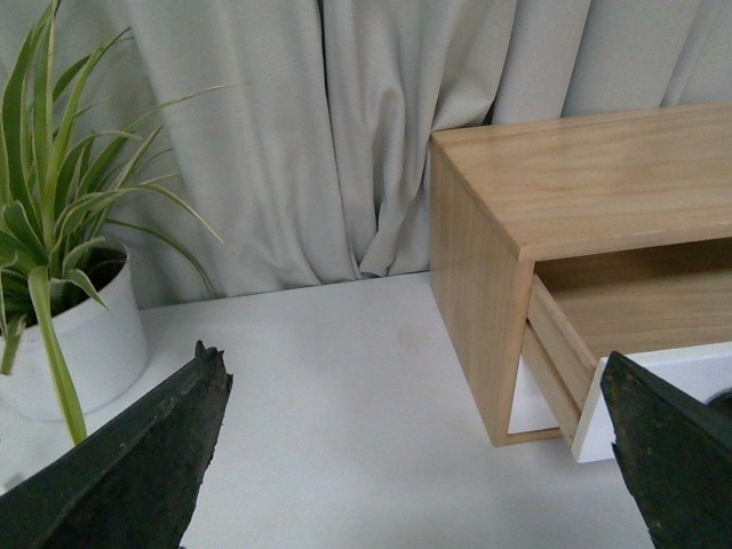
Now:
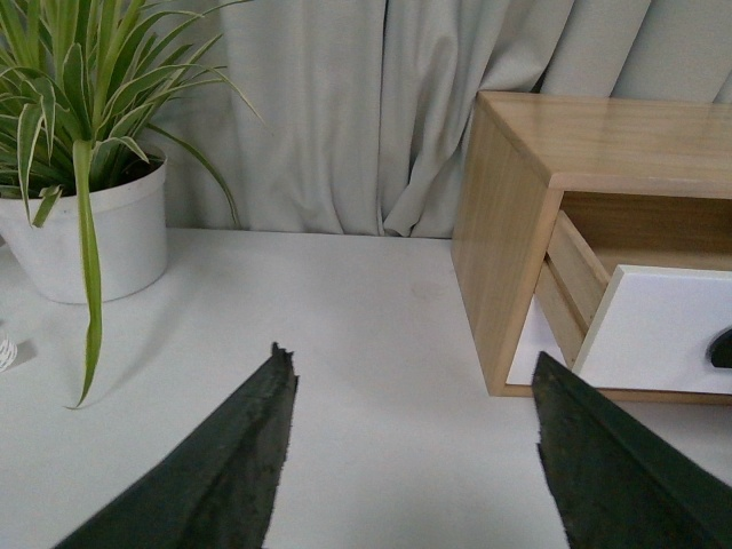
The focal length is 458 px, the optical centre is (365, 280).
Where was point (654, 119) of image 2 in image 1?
[608, 142]
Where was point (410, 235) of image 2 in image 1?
[387, 274]
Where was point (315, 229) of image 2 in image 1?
[292, 284]
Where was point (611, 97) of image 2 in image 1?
[563, 117]
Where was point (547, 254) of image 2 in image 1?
[527, 320]
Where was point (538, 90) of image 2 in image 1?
[489, 121]
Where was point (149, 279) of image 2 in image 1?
[132, 377]
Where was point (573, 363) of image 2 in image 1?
[572, 440]
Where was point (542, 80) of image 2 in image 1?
[492, 110]
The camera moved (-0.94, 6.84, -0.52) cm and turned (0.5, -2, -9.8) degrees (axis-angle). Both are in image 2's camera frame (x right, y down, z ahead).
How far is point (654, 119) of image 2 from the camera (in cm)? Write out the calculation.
In image 1: (608, 142)
Lens distortion: small
With the camera's turn undone = (608, 142) rotated by (-0.5, 2, 9.8) degrees = (648, 189)
Shift in y = 189 − 119 = 70 px
Pixels from centre = 189 − 280 = -91 px
Depth = (focal length × move down − pixels from centre × move ahead) ÷ shift = (458 × 6.84 − (-91) × (-0.52)) ÷ 70 = (3132.72 − 47.32) ÷ 70 = 3085.4 ÷ 70 = 44.1 cm
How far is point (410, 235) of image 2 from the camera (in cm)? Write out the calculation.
In image 1: (387, 274)
Lens distortion: small
With the camera's turn undone = (387, 274) rotated by (-0.5, 2, 9.8) degrees = (403, 283)
Shift in y = 283 − 235 = 48 px
Pixels from centre = 283 − 280 = 3 px
Depth = (focal length × move down − pixels from centre × move ahead) ÷ shift = (458 × 6.84 − 3 × (-0.52)) ÷ 48 = (3132.72 − (-1.56)) ÷ 48 = 3134.28 ÷ 48 = 65.3 cm
